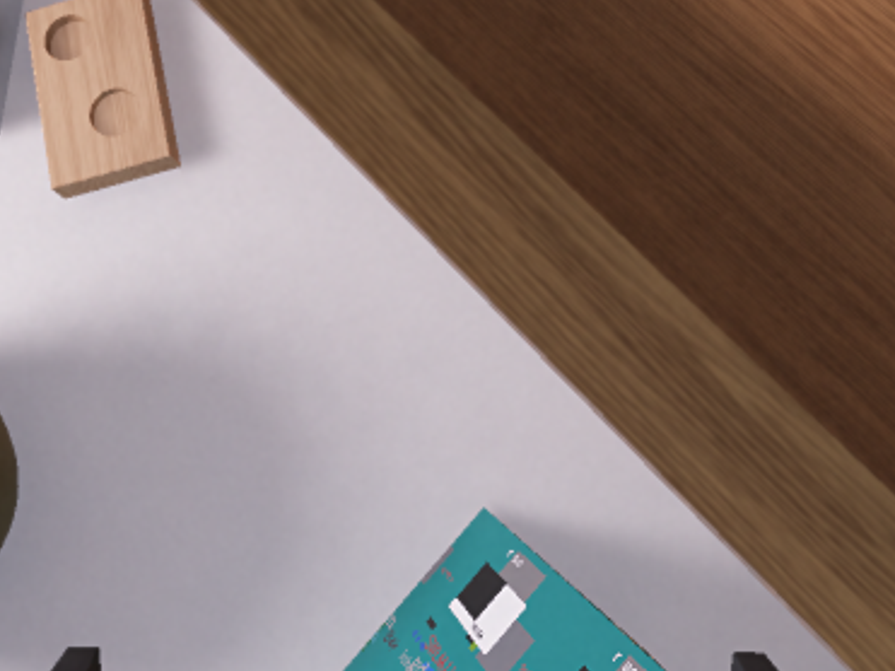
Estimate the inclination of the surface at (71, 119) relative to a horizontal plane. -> 0 deg.
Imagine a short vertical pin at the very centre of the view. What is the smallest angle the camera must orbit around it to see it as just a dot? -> 14 deg.
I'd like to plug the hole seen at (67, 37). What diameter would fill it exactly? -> 23mm.
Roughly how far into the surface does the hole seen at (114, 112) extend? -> 4mm.
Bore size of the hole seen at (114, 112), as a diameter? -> 23mm.
